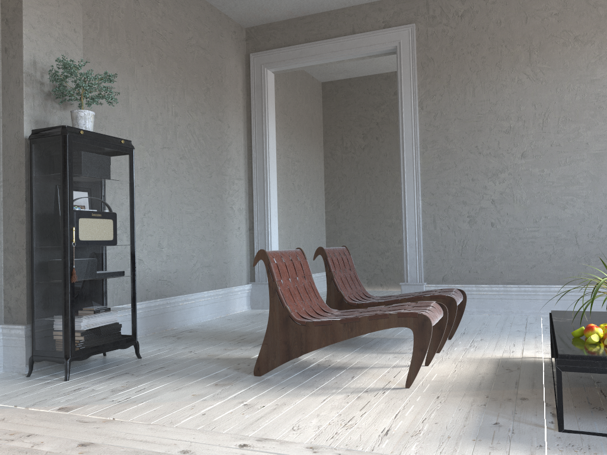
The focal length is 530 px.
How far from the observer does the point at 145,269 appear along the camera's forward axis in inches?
177

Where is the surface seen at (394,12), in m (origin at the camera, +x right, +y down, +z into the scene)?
(0.72, -2.26, 5.51)

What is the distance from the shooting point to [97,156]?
324cm

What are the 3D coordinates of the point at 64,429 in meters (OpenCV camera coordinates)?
(-1.08, 0.84, 2.17)

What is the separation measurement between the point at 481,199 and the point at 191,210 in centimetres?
284

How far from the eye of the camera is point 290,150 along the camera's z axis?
284 inches

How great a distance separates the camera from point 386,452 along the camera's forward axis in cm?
185

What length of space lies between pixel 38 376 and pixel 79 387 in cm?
46

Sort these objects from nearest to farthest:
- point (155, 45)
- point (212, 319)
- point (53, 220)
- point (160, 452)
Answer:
point (160, 452), point (53, 220), point (155, 45), point (212, 319)

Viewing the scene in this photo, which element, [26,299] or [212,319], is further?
[212,319]

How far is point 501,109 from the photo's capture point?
5093 mm

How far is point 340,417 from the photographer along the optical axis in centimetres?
222

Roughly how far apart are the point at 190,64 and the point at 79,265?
2792 mm

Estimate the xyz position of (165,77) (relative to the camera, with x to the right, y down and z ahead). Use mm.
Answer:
(-1478, -1373, 4818)

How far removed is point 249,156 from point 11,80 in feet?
9.99

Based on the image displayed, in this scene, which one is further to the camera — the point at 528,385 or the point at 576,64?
the point at 576,64

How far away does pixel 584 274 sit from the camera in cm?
480

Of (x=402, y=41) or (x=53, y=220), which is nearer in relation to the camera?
(x=53, y=220)

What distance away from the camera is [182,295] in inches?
192

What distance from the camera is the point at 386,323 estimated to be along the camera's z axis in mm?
2681

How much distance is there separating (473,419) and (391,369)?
0.91m

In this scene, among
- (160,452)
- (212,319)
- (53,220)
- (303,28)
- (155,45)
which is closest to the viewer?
(160,452)

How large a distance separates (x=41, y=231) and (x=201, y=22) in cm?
316
